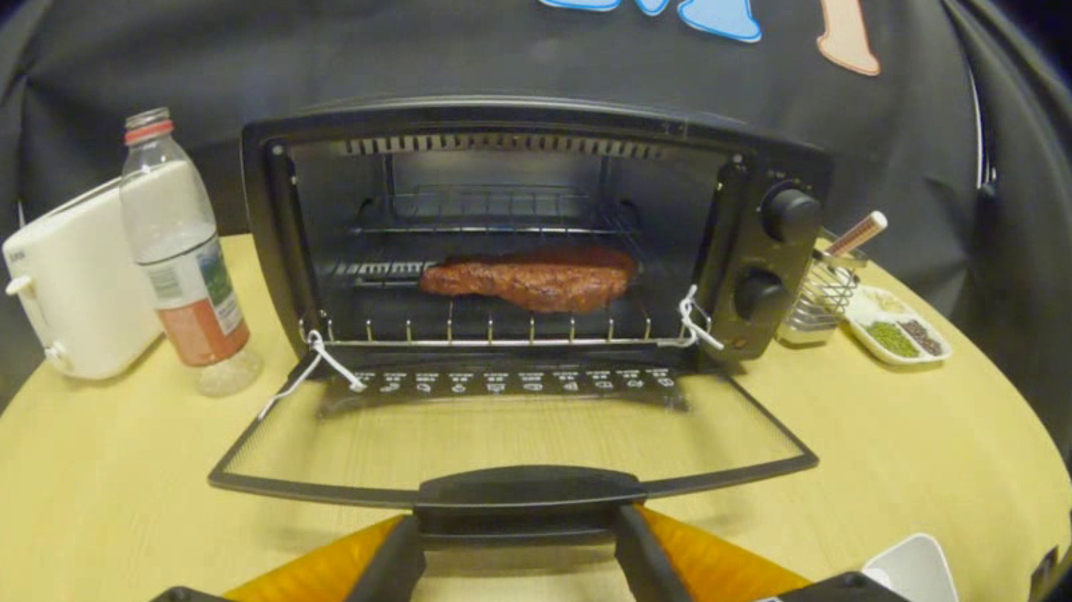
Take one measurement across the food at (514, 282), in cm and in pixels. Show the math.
Actual size ≈ 14.7 cm
Endpoints: (421, 288), (633, 276)
Apparent size = √((633 − 421)² + (288 − 276)²) = 212 px
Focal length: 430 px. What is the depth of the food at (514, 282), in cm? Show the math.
Distance = focal length × actual size / apparent size = 430 × 14.7 / 212 = 29.8 cm
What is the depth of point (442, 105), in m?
0.173
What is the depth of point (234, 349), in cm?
28.2
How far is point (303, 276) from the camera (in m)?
0.251
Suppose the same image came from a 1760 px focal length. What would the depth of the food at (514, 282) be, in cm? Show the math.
Distance = focal length × actual size / apparent size = 1760 × 14.7 / 212 = 122.0 cm
